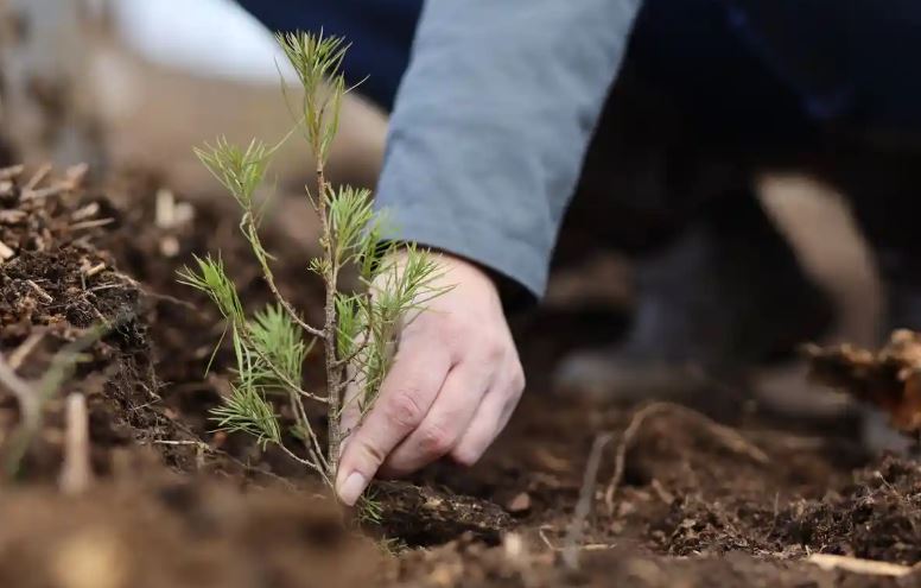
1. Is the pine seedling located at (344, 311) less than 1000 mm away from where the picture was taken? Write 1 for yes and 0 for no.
1
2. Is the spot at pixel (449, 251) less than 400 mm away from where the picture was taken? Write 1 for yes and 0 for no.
0
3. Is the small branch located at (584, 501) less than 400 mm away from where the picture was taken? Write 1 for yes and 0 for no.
0
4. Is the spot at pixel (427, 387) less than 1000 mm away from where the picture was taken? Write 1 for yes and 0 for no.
1
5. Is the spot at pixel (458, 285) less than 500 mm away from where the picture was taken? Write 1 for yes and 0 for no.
0
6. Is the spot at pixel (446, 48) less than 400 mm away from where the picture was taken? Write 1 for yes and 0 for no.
0
